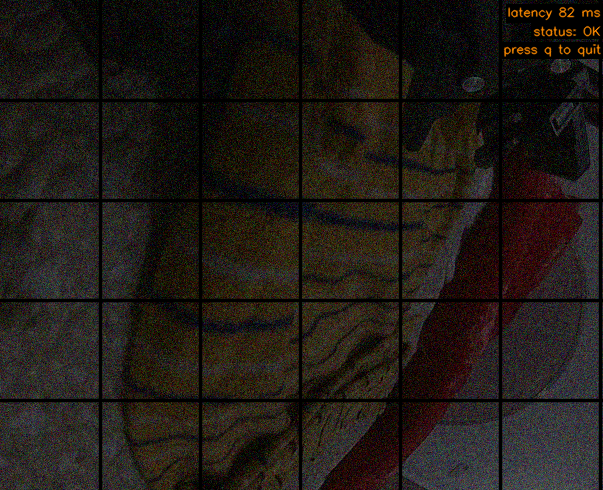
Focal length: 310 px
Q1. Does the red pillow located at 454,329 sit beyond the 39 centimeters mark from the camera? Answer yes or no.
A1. Yes

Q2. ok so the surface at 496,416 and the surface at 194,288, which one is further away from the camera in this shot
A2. The surface at 496,416

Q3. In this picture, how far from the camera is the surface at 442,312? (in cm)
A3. 60.9 centimeters

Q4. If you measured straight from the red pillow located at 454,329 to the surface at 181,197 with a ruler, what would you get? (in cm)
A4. 64.3 centimeters

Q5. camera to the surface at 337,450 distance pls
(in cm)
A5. 49.5 centimeters

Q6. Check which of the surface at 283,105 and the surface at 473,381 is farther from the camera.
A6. The surface at 473,381

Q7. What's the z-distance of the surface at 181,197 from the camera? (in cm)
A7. 10.0 centimeters

